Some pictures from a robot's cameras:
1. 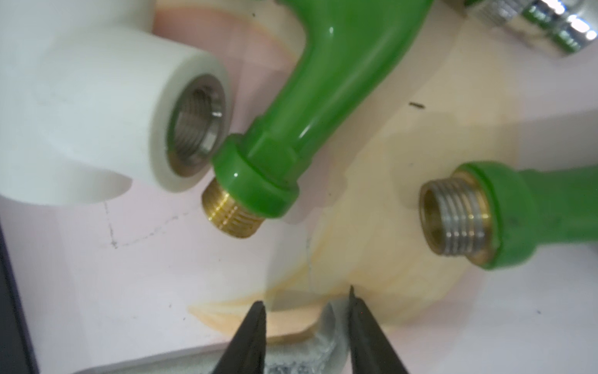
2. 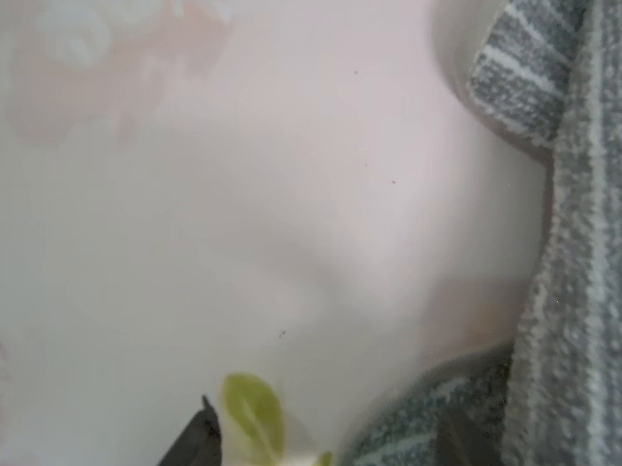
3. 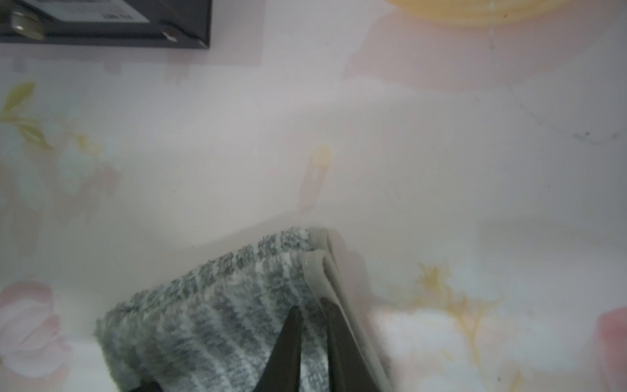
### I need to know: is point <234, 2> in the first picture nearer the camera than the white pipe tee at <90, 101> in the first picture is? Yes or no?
No.

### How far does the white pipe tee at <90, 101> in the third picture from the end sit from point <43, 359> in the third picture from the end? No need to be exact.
141 mm.

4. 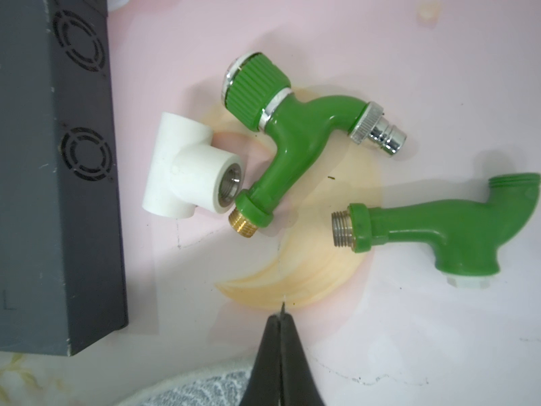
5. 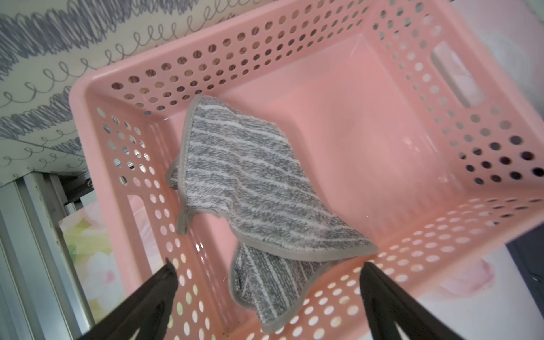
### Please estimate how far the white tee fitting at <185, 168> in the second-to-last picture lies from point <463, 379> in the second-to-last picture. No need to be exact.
206 mm.

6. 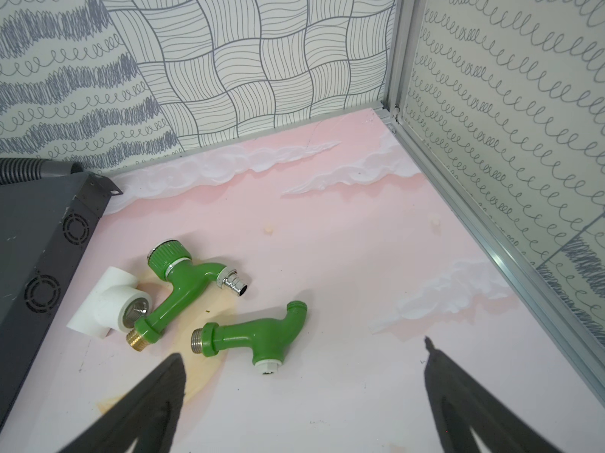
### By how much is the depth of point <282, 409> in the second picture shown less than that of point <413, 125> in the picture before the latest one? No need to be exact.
132 mm.

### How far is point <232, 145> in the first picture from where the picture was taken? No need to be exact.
70 mm.

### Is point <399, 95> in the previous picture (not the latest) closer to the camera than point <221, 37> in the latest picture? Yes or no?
Yes.

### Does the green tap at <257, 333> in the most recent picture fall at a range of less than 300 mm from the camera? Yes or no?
Yes.

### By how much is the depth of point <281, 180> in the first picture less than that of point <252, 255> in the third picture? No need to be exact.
49 mm.

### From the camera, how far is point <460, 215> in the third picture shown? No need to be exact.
109 mm.

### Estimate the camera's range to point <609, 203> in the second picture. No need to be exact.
96 mm.

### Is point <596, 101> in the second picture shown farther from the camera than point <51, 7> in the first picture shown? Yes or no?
Yes.

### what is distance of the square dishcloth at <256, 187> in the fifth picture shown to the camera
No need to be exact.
168 mm.

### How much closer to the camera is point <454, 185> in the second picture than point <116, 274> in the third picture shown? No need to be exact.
21 mm.

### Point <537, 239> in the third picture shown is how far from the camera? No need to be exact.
106 mm.

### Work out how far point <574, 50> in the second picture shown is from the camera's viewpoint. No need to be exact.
116 mm.

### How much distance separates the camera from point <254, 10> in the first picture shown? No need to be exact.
83 mm.

